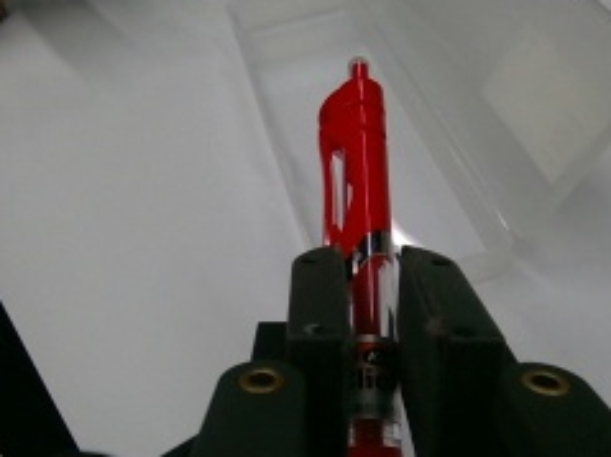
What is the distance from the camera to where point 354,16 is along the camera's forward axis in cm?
33.6

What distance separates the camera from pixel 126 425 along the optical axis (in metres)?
0.191

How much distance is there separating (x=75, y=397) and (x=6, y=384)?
13.9 centimetres

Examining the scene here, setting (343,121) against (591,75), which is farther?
(591,75)

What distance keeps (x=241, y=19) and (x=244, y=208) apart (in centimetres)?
15.2

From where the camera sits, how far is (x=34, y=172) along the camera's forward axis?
0.282 meters

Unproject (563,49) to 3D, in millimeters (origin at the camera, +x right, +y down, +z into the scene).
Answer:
(84, -58, 181)

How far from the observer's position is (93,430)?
191 mm

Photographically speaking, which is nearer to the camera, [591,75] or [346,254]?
[346,254]

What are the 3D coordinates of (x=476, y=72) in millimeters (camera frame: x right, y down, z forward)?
(70, -63, 228)

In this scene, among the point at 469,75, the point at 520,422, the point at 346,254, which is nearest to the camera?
the point at 520,422

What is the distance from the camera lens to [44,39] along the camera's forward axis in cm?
36.3

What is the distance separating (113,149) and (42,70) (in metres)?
0.099

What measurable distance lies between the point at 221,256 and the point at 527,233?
12.2cm

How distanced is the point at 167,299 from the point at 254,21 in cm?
19.9

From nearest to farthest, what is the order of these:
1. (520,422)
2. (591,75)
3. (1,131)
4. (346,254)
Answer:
(520,422) < (346,254) < (591,75) < (1,131)

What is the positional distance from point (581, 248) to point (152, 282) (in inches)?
6.75

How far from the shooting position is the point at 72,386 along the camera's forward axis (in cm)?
20.3

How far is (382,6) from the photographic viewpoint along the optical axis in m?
0.310

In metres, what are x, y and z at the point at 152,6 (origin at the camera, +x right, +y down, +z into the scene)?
(-0.101, -0.147, 0.373)

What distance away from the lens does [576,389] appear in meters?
0.063

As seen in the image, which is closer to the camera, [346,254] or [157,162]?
[346,254]

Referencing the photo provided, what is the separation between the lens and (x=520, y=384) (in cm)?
6.5
